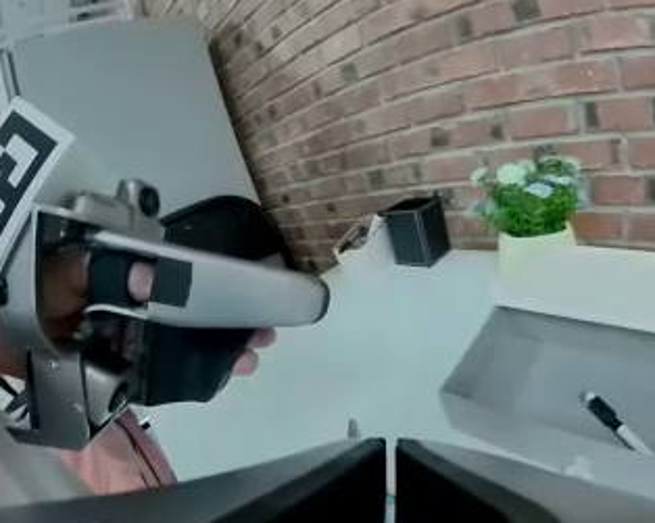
Please tell me the depth of the spot at pixel 222,130 as seen from the camera. Measure in inches. Answer: 33.5 in.
The potted plant at 530,213 is how far from the camera? Measure in inches. Answer: 14.7 in.
From the camera's point of view, is the spot at pixel 416,121 or the box at 543,386 farther away? Answer: The spot at pixel 416,121.
What is the distance between the camera and the black holder at 409,226? Measure in inches. Answer: 22.3 in.
Can you tell how far the spot at pixel 149,284 is from the camera? Measure in inches. Answer: 4.8 in.
